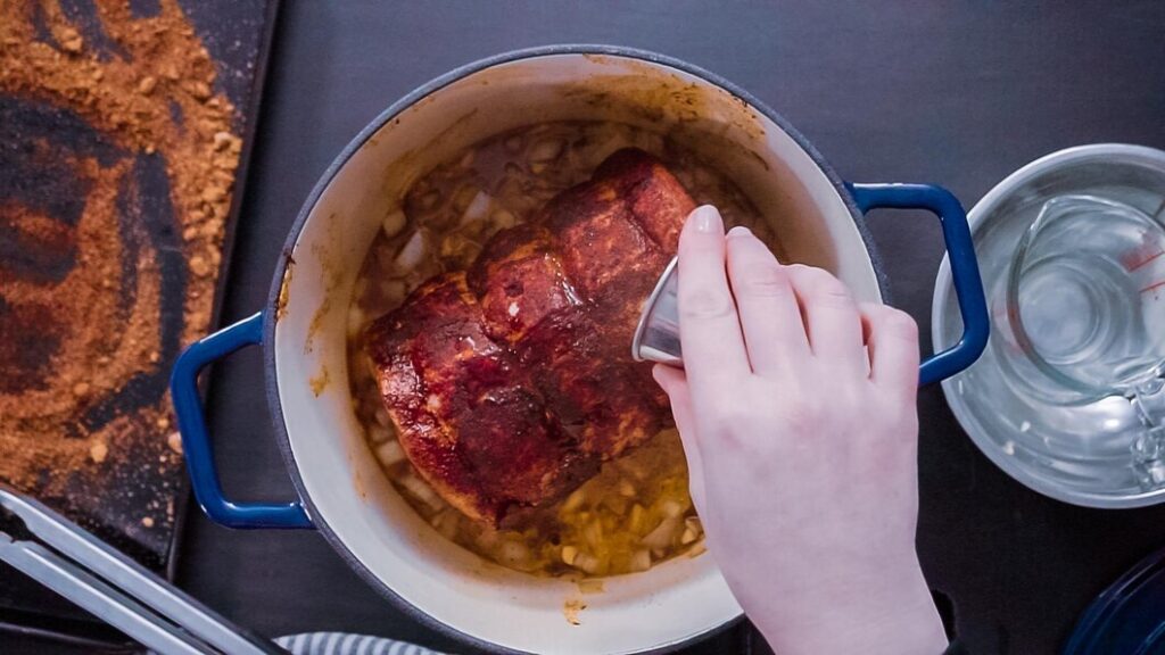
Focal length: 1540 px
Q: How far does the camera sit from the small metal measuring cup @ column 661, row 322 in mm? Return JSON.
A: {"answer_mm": 591}
